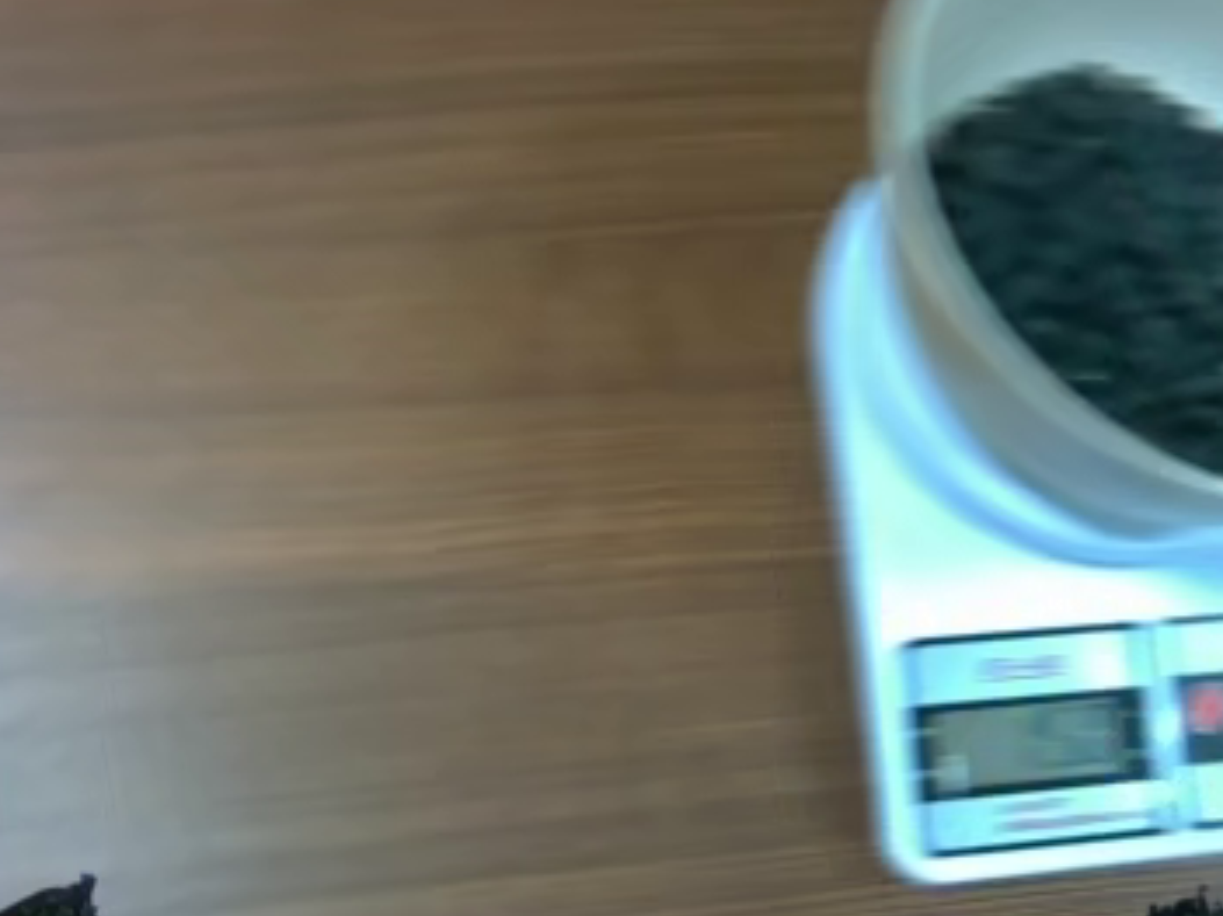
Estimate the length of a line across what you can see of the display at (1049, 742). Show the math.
Physical size ~ 5.7 cm
Edge pixels: (925, 754), (1137, 735)
Apparent size = sqrt((1137 - 925)**2 + (754 - 735)**2) = 213 px
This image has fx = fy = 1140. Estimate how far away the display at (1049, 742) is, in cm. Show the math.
Distance from the camera = focal length * physical size / apparent size = 1140 * 5.7 / 213 = 30.5 cm
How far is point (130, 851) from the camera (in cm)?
28.3
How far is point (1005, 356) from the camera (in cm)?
22.4
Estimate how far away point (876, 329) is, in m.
0.29
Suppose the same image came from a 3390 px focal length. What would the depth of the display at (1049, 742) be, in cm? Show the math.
Distance from the camera = focal length * physical size / apparent size = 3390 * 5.7 / 213 = 90.7 cm
